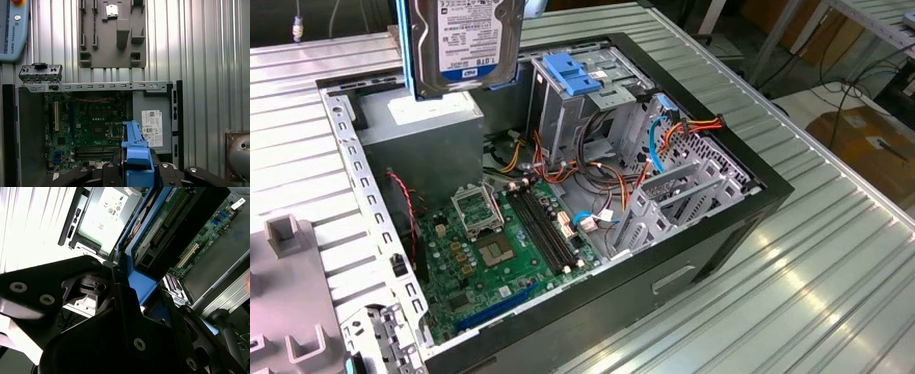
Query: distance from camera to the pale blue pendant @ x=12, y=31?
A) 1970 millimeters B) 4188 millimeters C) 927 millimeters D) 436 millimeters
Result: D
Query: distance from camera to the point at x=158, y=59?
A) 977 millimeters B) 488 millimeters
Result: B
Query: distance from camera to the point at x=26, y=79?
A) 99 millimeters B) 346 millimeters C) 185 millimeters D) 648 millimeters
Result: B
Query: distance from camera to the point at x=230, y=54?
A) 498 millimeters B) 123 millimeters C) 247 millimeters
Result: A
